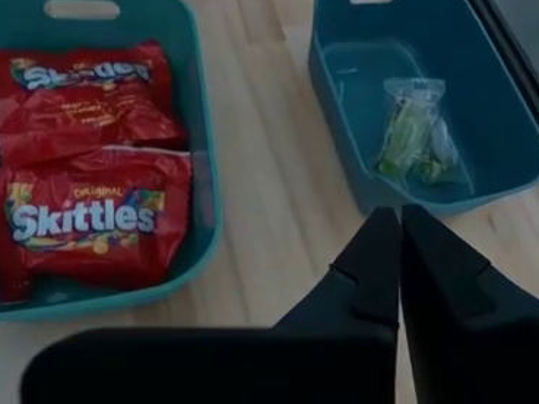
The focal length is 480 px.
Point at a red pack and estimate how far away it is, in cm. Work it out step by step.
Location: (91, 209)
Opposite edges: (84, 154), (98, 285)
Size in the image = √((98 - 84)² + (285 - 154)²) = 132 px
True size ≈ 5.7 cm
Distance = focal length · true size / size in the image = 480 · 5.7 / 132 = 20.7 cm
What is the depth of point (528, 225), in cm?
30.4
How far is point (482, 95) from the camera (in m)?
0.30
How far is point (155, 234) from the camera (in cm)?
20.9
